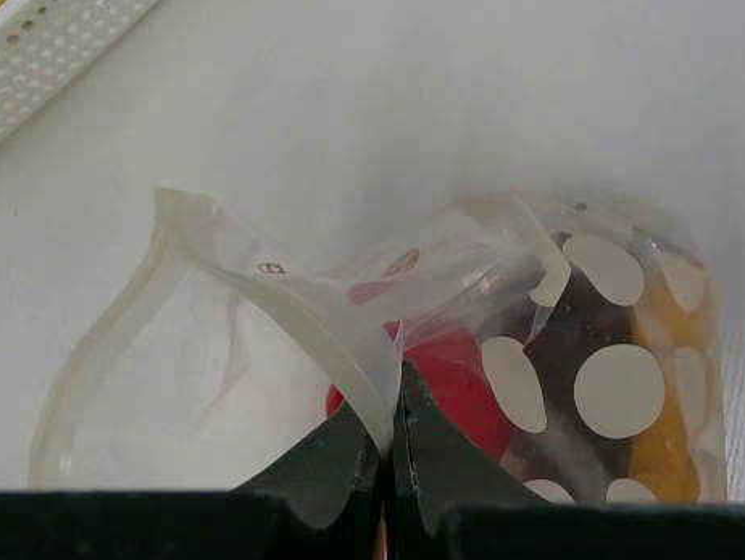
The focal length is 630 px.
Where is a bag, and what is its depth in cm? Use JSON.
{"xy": [555, 325], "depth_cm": 24.4}
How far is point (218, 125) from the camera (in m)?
0.374
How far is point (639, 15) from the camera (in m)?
0.317
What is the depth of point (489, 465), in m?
0.088
